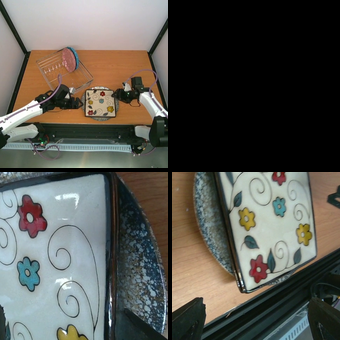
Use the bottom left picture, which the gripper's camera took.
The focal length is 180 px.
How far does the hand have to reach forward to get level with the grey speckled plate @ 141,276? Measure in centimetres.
4
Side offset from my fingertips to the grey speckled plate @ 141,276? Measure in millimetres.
right 59
